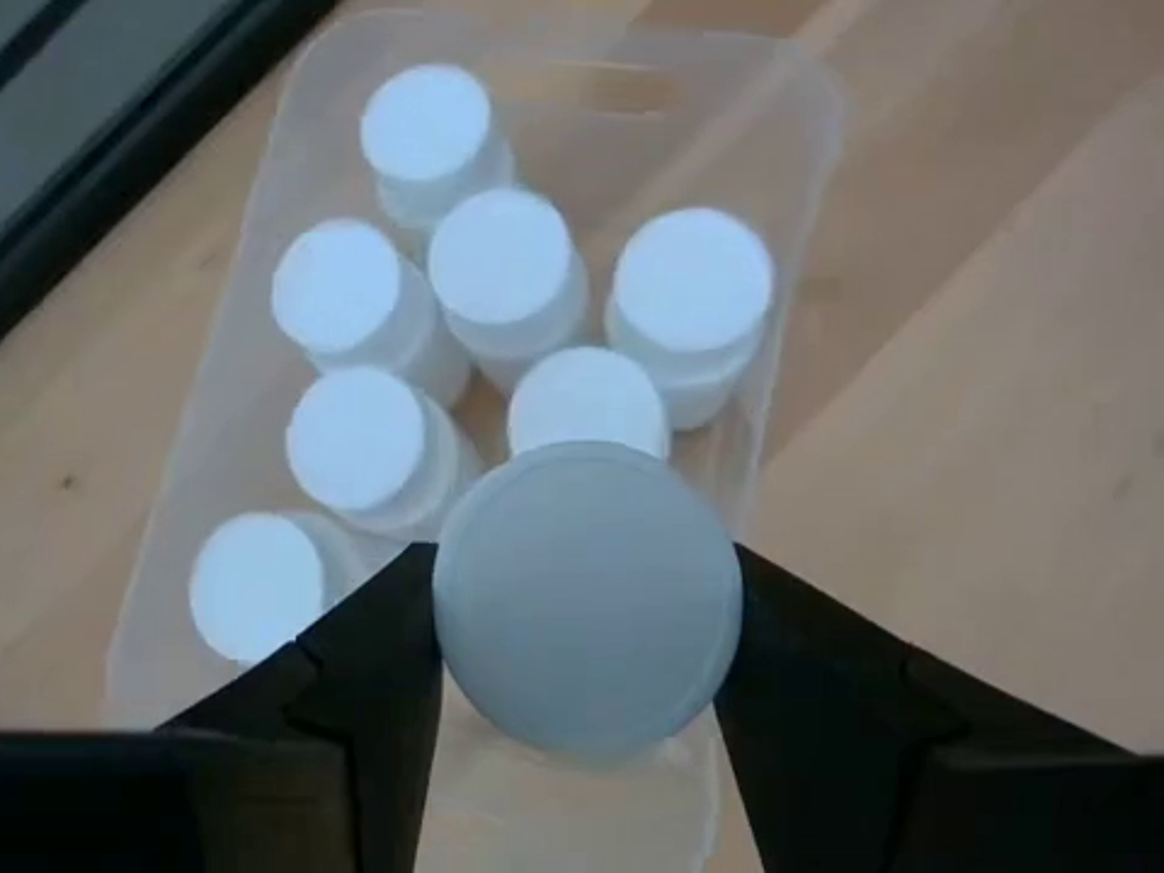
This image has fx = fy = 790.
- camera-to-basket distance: 10.3 in
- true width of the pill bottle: 1.4 in
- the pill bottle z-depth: 3.5 in
